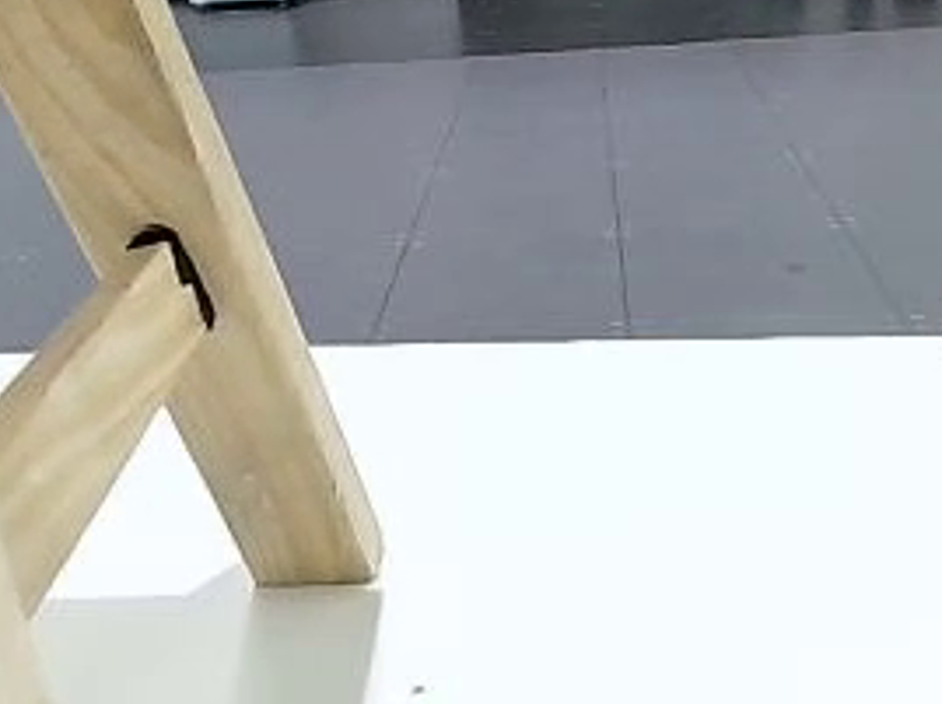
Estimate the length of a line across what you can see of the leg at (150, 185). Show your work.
Real span ≈ 3.7 cm
Edges: (74, 225), (227, 146)
Span in the image = √((227 − 74)² + (225 − 146)²) = 172 px
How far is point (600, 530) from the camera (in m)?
0.30
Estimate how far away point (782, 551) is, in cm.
28.6
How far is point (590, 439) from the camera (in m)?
0.34
